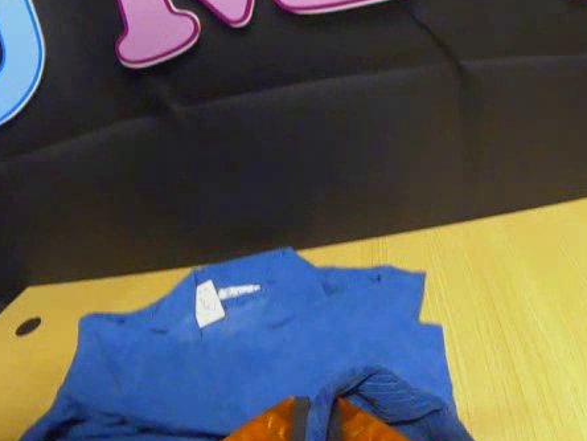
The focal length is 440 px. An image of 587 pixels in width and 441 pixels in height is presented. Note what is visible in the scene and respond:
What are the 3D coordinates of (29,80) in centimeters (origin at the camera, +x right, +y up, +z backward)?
(-35.4, 21.2, -45.8)

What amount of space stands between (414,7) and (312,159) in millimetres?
232

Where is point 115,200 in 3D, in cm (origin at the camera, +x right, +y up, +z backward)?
(-25.2, 3.2, -56.4)

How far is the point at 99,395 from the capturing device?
35.9 cm

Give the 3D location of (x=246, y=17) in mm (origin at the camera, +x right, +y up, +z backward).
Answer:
(-51, 243, -400)

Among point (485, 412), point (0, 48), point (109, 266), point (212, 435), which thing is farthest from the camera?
point (109, 266)

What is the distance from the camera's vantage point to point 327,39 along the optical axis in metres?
0.408

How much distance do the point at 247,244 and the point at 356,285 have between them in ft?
0.628

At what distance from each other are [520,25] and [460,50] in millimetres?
79

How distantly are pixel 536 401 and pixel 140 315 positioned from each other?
0.466 meters

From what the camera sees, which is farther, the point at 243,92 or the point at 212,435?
the point at 243,92

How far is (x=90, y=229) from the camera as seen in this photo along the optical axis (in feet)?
1.974

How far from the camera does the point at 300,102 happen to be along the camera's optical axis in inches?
17.97

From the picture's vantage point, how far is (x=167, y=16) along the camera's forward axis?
0.405m

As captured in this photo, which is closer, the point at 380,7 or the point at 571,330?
the point at 571,330

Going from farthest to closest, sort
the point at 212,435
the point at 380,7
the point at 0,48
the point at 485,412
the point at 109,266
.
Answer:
the point at 109,266, the point at 0,48, the point at 380,7, the point at 212,435, the point at 485,412

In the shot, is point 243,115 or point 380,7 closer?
point 380,7

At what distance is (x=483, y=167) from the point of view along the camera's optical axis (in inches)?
18.83

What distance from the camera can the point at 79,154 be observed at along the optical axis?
523mm

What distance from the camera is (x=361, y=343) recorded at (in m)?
0.369

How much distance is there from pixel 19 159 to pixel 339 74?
18.80 inches

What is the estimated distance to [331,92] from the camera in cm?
44.5

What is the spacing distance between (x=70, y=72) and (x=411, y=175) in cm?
45.3
